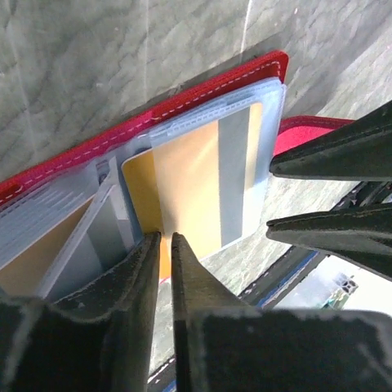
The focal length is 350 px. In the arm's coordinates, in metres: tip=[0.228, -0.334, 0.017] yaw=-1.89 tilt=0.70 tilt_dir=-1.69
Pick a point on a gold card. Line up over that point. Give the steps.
Gold card: at (185, 183)
Where the gripper would land: (164, 239)
Error right in the picture ≈ 0.007 m
Error up in the picture ≈ 0.029 m
Picture right, in the arm's axes = (cos(yaw), sin(yaw)) = (cos(-1.89), sin(-1.89)) = (-0.314, -0.949)
Picture up, in the arm's axes = (-sin(yaw), cos(yaw)) = (0.949, -0.314)
Move = error right × picture right + error up × picture up = 0.007 × (-0.314, -0.949) + 0.029 × (0.949, -0.314) = (0.025, -0.016) m
Goal = tip + move = (0.228, -0.334) + (0.025, -0.016) = (0.253, -0.350) m
Length of the move = √(0.025² + (-0.016)²) = 0.030 m
Already lined up (within 0.02 m)? 0.030 ≥ 0.02, so no
